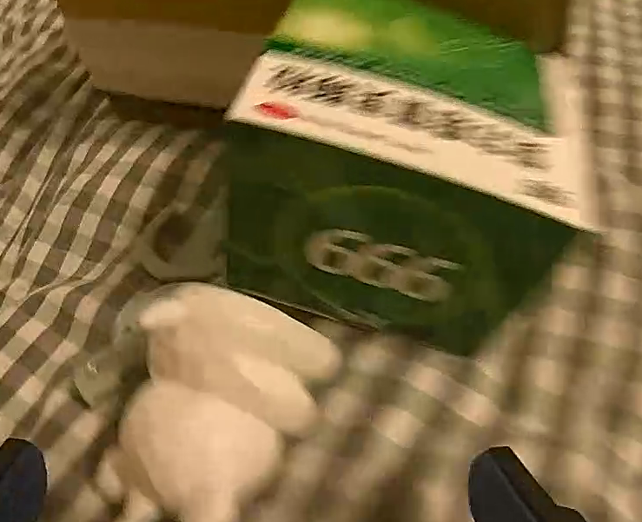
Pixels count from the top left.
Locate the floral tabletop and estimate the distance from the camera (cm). Not in this picture.
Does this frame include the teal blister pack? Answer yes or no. No.
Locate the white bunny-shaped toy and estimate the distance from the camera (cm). 212,406, 12 cm
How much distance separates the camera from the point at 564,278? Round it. Around 17 cm.
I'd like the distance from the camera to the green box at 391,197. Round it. Around 12 cm.
